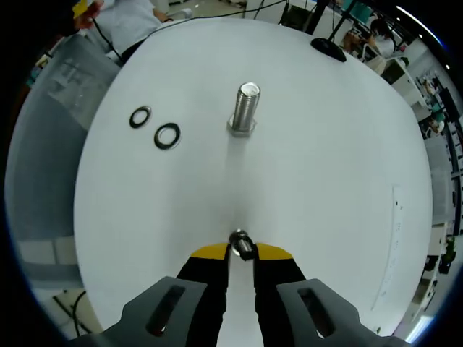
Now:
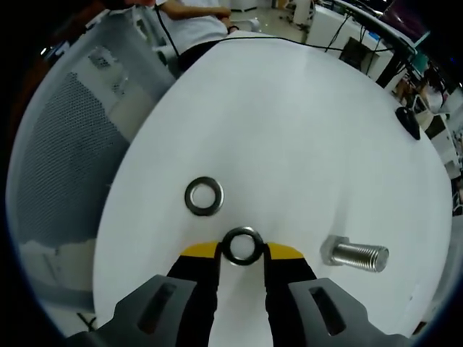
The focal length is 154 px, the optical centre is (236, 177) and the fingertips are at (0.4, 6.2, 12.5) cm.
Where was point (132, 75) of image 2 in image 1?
[89, 77]
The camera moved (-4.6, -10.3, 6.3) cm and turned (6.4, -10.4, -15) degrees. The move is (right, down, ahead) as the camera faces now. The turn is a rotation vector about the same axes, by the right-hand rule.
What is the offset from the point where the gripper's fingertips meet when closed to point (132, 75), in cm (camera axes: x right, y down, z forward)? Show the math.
In image 1: (89, 77)
Lens distortion: too large to triangulate
Depth by eye ≈ 13.8 cm
Right of the camera ≈ -14.1 cm
Down from the camera ≈ -13.9 cm
Offset = (right, down, depth) - fingertips = (-14.1, -13.9, 13.8) - (0.4, 6.2, 12.5) = (-14.5, -20.1, 1.3) cm
If I closed now, would that point be between the fingertips? no
